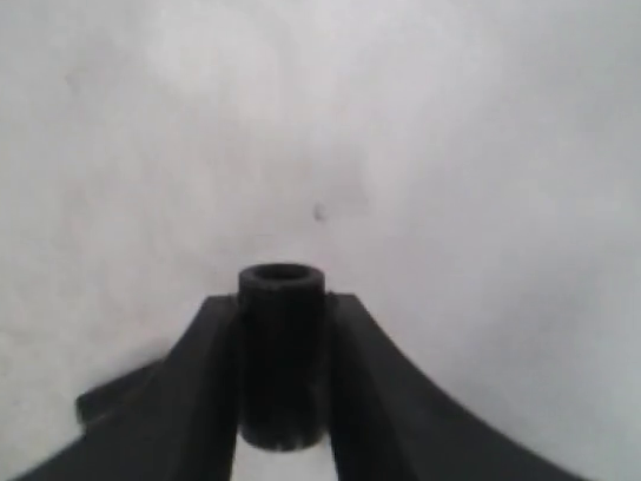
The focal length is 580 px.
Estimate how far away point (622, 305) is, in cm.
24.0
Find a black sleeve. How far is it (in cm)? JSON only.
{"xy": [281, 357], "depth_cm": 10.2}
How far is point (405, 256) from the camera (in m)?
0.223
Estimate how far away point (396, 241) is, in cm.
22.3
